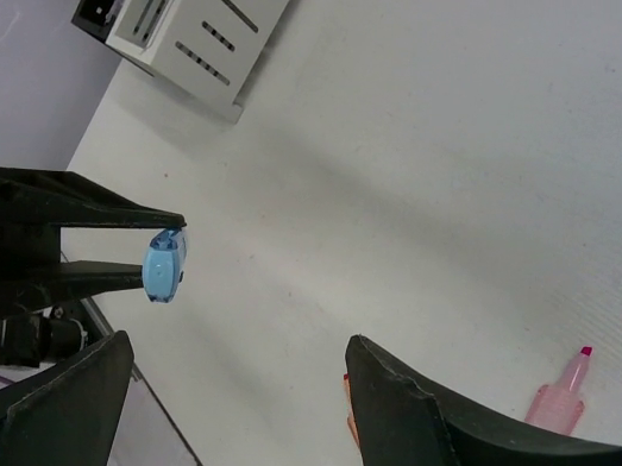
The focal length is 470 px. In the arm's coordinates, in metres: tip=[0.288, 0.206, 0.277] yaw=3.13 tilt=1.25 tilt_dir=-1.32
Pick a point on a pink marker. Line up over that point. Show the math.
Pink marker: pixel (558, 407)
Where the gripper would land: (458, 389)
Offset right in the picture ≈ 0.064 m
Offset up in the picture ≈ -0.013 m
Picture right, in the arm's axes = (cos(yaw), sin(yaw)) = (cos(3.13), sin(3.13)) = (-1.000, 0.012)
Picture up, in the arm's axes = (-sin(yaw), cos(yaw)) = (-0.012, -1.000)
Move = offset right × picture right + offset up × picture up = 0.064 × (-1.000, 0.012) + (-0.013) × (-0.012, -1.000) = (-0.064, 0.014) m
Goal = tip + move = (0.288, 0.206) + (-0.064, 0.014) = (0.224, 0.220) m
Length of the move = √((-0.064)² + 0.014²) = 0.066 m
Lined up already (within 0.02 m)? 0.066 ≥ 0.02, so no
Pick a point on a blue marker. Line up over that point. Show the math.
Blue marker: pixel (167, 254)
Where the gripper would land: (458, 389)
Offset right in the picture ≈ -0.039 m
Offset up in the picture ≈ 0.040 m
Picture right, in the arm's axes = (cos(yaw), sin(yaw)) = (cos(3.13), sin(3.13)) = (-1.000, 0.012)
Picture up, in the arm's axes = (-sin(yaw), cos(yaw)) = (-0.012, -1.000)
Move = offset right × picture right + offset up × picture up = -0.039 × (-1.000, 0.012) + 0.040 × (-0.012, -1.000) = (0.039, -0.040) m
Goal = tip + move = (0.288, 0.206) + (0.039, -0.040) = (0.327, 0.166) m
Length of the move = √(0.039² + (-0.040)²) = 0.056 m
Lined up already (within 0.02 m)? 0.056 ≥ 0.02, so no
